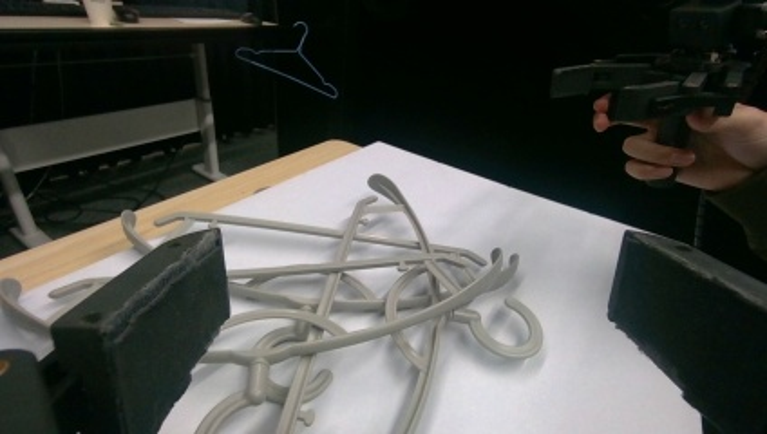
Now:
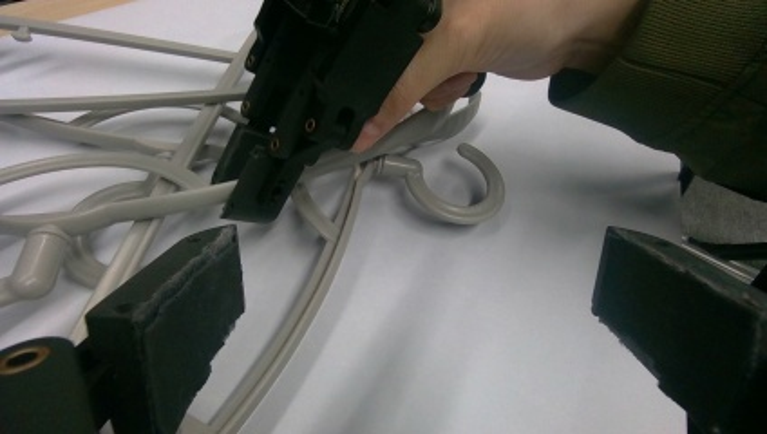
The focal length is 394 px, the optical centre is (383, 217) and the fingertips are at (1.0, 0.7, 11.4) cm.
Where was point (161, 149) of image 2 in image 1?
[303, 303]
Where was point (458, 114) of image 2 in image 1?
[503, 271]
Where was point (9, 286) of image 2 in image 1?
[246, 395]
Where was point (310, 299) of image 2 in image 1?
[411, 416]
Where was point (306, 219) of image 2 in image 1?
[403, 354]
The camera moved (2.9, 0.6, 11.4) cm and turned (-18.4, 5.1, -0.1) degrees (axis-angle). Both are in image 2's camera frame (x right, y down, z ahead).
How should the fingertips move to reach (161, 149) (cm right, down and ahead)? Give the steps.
Same point in image 1: (303, 303)
Lens distortion: small
Corrected for the turn = (303, 303) rotated by (18.4, -5.1, 0.1) degrees = (267, 175)
Parallax in x = 267 - 161 = 106 px
Pixels from centre = 267 - 383 = -116 px
Depth = (focal length * move right - pixels from centre * move ahead) / parallax = (394 * 2.9 - (-116) * 11.4) / 106 = (1142.6 - (-1322.4)) / 106 = 2465 / 106 = 23.3 cm
Right of the camera: about -13.3 cm
Down from the camera: about -4.1 cm
Offset = (right, down, depth) - fingertips = (-13.3, -4.1, 23.3) - (1.0, 0.7, 11.4) = (-14.3, -4.8, 11.9) cm
If I closed now, would that point be between the fingertips? no
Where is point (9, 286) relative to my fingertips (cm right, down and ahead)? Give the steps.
Same point in image 1: (246, 395)
Lens distortion: small
Corrected for the turn = (246, 395) rotated by (18.4, -5.1, 0.1) degrees = (219, 261)
Parallax in x = 219 - 9 = 210 px
Pixels from centre = 219 - 383 = -164 px
Depth = (focal length * move right - pixels from centre * move ahead) / parallax = (394 * 2.9 - (-164) * 11.4) / 210 = (1142.6 - (-1869.6)) / 210 = 3012.2 / 210 = 14.3 cm
Right of the camera = (x - centre x) * depth / focal length = (9 - 383) * 14.3 / 394 = -13.6 cm
Down from the camera = (y - centre y) * depth / focal length = (286 - 217) * 14.3 / 394 = 2.5 cm
Offset = (right, down, depth) - fingertips = (-13.6, 2.5, 14.3) - (1.0, 0.7, 11.4) = (-14.6, 1.8, 2.9) cm
If I closed now, would that point be between the fingertips? no
